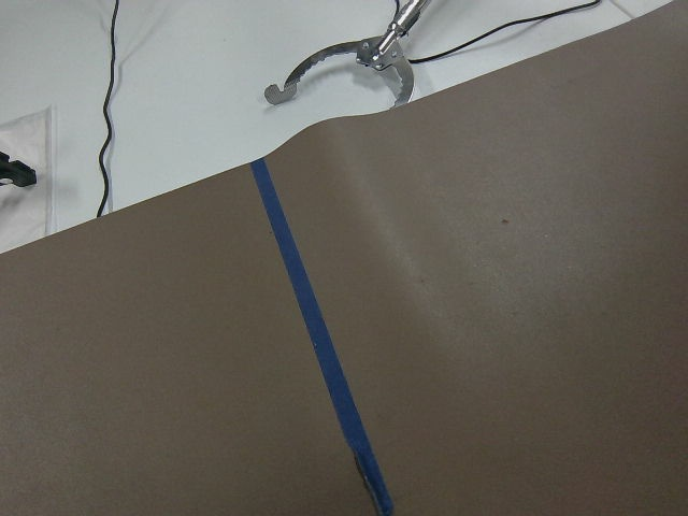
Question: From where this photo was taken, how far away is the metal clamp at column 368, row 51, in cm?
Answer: Somewhere near 51.7cm.

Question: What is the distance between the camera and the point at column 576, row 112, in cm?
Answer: The point at column 576, row 112 sits about 32.1cm away.

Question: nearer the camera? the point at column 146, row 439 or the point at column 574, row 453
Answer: The nearer one is the point at column 574, row 453.

